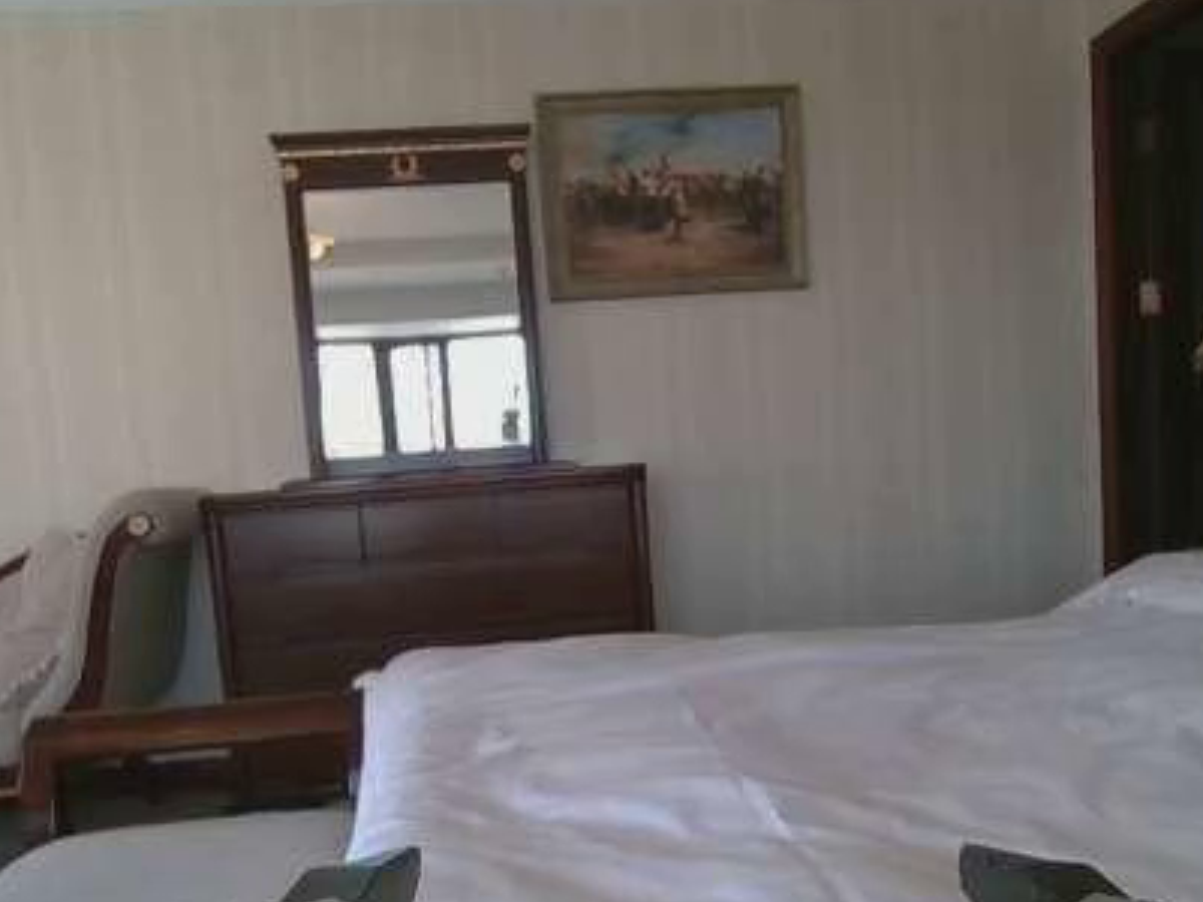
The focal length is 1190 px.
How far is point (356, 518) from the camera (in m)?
3.082
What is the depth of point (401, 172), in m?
3.426
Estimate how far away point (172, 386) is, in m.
3.449
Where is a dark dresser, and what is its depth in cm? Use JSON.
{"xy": [353, 569], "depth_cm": 308.7}
